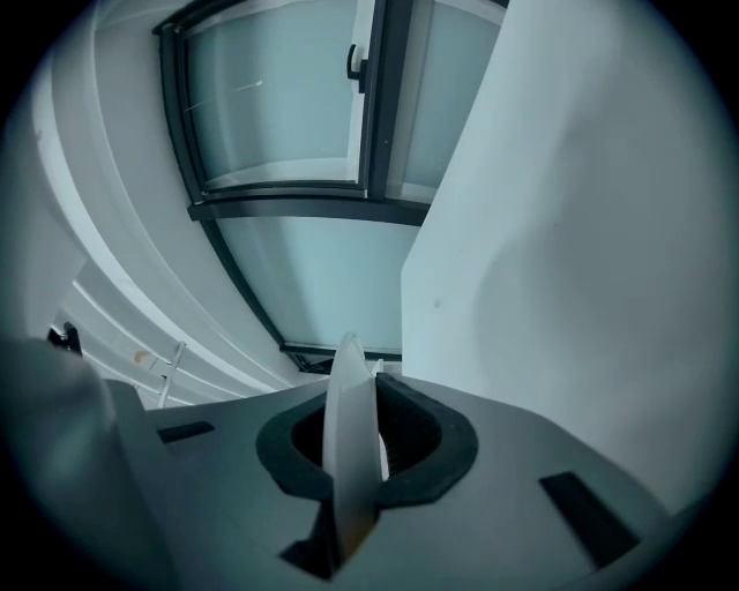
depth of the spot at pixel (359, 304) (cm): 119.7
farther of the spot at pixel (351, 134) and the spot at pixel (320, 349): spot at pixel (320, 349)
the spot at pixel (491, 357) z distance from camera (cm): 15.2
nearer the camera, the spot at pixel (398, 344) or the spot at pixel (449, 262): spot at pixel (449, 262)
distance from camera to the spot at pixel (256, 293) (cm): 116.7
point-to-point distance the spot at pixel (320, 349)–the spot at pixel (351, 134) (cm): 189.1
